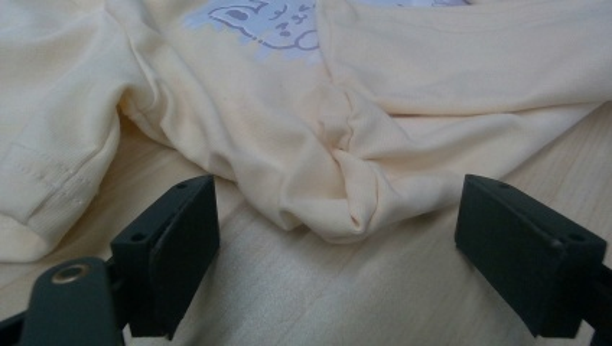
Operator: the depth at the T-shirt @ x=347, y=195?
Robot: Looking through the camera, the T-shirt @ x=347, y=195 is about 9.4 cm away.
Operator: the depth at pixel x=517, y=221?
Robot: Looking through the camera, pixel x=517, y=221 is about 6.6 cm away.
Operator: the depth at pixel x=435, y=221?
Robot: Looking through the camera, pixel x=435, y=221 is about 10.5 cm away.
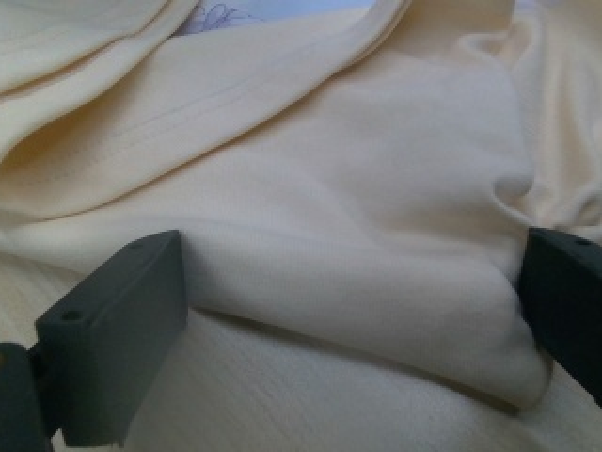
Operator: the depth at pixel x=204, y=255?
Robot: Looking through the camera, pixel x=204, y=255 is about 8.7 cm away.
Operator: the depth at the bunched hem @ x=341, y=226?
Robot: Looking through the camera, the bunched hem @ x=341, y=226 is about 9.1 cm away.
Operator: the depth at pixel x=143, y=338?
Robot: Looking through the camera, pixel x=143, y=338 is about 7.0 cm away.
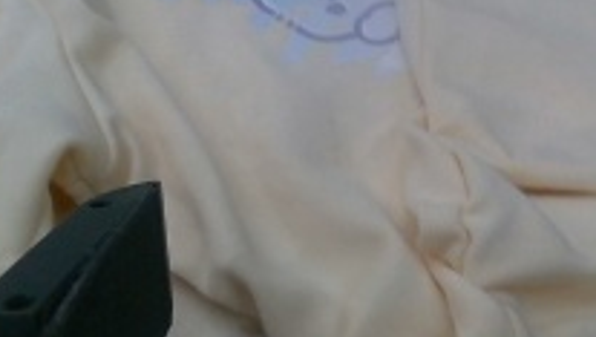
Operator: the depth at pixel x=580, y=315?
Robot: Looking through the camera, pixel x=580, y=315 is about 11.1 cm away.
Operator: the depth at pixel x=263, y=131?
Robot: Looking through the camera, pixel x=263, y=131 is about 14.9 cm away.
Operator: the depth at pixel x=464, y=119?
Robot: Looking through the camera, pixel x=464, y=119 is about 14.4 cm away.
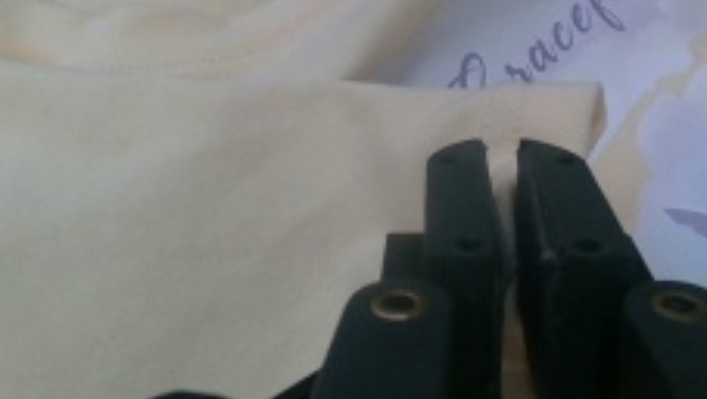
Operator: the depth at the T-shirt @ x=91, y=250?
Robot: Looking through the camera, the T-shirt @ x=91, y=250 is about 12.3 cm away.
Operator: the depth at pixel x=26, y=250?
Robot: Looking through the camera, pixel x=26, y=250 is about 12.4 cm away.
Operator: the depth at pixel x=612, y=244?
Robot: Looking through the camera, pixel x=612, y=244 is about 7.9 cm away.
